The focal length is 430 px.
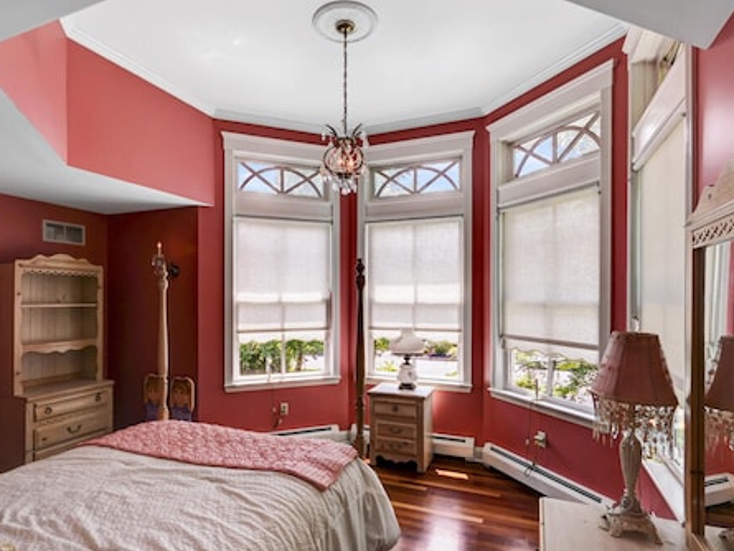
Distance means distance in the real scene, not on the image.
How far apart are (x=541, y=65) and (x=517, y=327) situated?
1.97 m

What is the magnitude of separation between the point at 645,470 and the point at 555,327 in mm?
1229

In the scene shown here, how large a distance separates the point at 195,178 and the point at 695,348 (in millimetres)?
3547

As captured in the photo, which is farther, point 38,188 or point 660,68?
point 38,188

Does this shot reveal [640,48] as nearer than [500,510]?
Yes

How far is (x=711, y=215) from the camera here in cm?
116

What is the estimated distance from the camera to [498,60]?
3.18 meters

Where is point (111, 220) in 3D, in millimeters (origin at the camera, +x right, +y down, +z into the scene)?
(-2503, -527, 4091)

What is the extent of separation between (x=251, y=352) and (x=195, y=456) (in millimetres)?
2069

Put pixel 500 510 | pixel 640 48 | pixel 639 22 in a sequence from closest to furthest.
pixel 639 22 < pixel 640 48 < pixel 500 510

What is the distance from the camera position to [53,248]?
12.0 feet

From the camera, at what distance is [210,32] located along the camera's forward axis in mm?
2714

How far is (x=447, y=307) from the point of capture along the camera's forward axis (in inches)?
157

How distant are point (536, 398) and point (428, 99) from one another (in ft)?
8.60

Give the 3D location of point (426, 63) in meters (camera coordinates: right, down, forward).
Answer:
(0.41, -1.50, 3.17)

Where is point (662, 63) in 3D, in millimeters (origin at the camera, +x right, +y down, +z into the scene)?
(1578, -1128, 2463)

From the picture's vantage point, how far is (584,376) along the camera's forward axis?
3.15 m

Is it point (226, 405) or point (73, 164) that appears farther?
point (226, 405)

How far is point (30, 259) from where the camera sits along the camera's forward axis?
327cm

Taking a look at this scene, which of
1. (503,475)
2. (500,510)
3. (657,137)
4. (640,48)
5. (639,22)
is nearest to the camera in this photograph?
(639,22)

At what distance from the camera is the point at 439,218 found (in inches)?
159

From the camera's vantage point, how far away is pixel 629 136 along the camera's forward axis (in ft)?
8.84

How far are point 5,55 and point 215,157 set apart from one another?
1924mm
